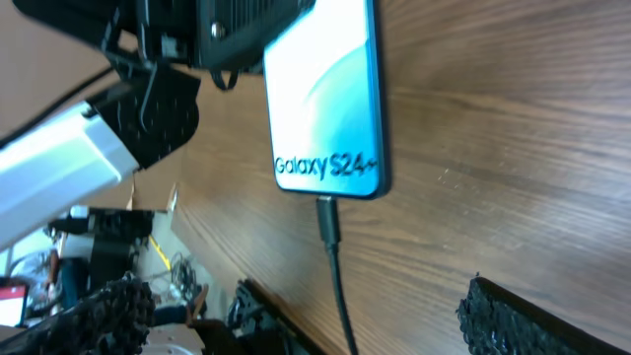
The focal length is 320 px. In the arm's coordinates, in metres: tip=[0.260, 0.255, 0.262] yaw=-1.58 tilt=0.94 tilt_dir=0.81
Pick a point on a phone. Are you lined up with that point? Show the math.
Phone: at (320, 58)
Spot straight below the gripper: (526, 250)
Offset right in the image ≈ -0.012 m
Offset up in the image ≈ 0.086 m
Image right, in the arm's axes = (cos(yaw), sin(yaw)) = (cos(-1.58), sin(-1.58)) = (-0.009, -1.000)
Image up, in the arm's axes = (-sin(yaw), cos(yaw)) = (1.000, -0.009)
Move = offset right × image right + offset up × image up = -0.012 × (-0.009, -1.000) + 0.086 × (1.000, -0.009) = (0.086, 0.011) m
New position = tip + move = (0.260, 0.255) + (0.086, 0.011) = (0.346, 0.266) m
Distance to move = √(0.086² + 0.011²) = 0.087 m
Lined up (within 0.02 m)? 0.087 ≥ 0.02, so no
